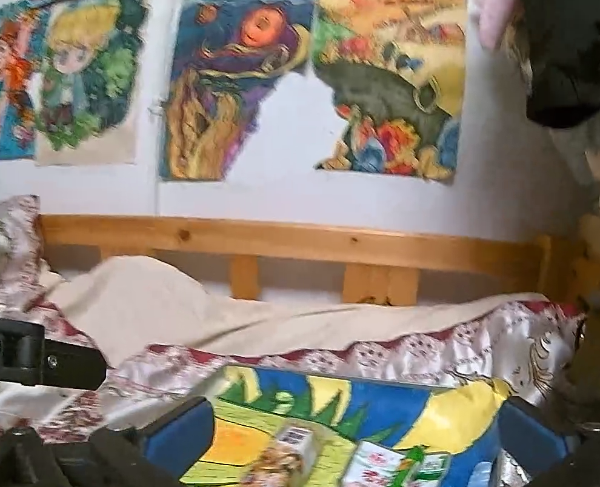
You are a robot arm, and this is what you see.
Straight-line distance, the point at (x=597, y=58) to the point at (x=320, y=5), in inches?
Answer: 20.6in
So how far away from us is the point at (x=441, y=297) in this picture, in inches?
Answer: 28.3in
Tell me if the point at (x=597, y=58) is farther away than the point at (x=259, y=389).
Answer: no
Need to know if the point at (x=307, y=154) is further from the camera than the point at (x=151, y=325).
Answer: yes
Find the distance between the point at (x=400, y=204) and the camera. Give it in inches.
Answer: 30.0in
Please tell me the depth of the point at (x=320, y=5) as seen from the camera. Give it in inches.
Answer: 28.5in
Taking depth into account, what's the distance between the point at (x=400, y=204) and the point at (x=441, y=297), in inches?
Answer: 6.8in
